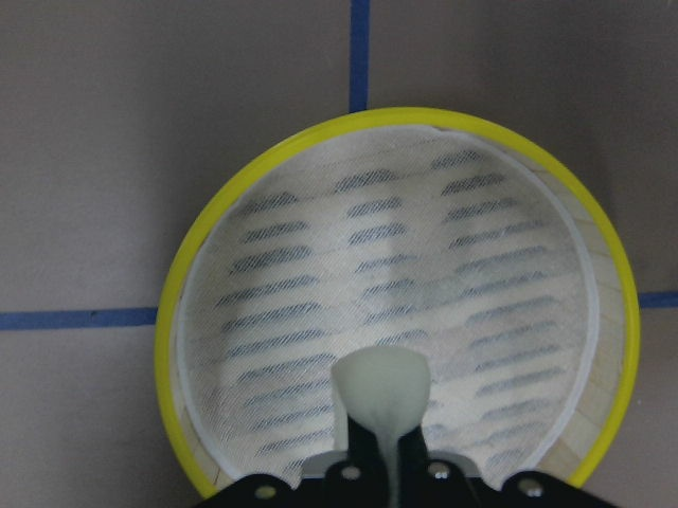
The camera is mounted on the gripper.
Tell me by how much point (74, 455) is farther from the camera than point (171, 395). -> ~2.3 inches.
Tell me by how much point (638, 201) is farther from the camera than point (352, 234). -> ~1.5 inches.
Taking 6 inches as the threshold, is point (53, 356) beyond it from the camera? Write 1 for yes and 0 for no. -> 1
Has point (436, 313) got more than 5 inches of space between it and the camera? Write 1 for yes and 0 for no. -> 1
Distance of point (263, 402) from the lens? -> ~10.0 inches.
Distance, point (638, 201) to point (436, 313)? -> ~5.5 inches.
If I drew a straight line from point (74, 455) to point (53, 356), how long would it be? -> ~2.4 inches.
